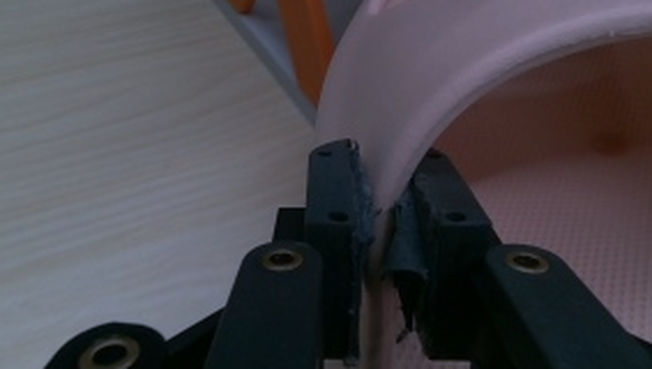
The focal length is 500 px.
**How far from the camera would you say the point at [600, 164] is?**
about 0.174 m

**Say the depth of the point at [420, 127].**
about 0.089 m

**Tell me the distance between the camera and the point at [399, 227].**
about 0.086 m

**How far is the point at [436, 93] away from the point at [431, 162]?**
about 0.015 m

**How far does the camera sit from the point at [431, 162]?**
about 0.097 m

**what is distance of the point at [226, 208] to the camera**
about 0.198 m

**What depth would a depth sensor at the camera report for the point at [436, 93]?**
about 0.088 m

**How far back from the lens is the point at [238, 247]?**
about 0.186 m

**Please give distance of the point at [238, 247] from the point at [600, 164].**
about 0.133 m

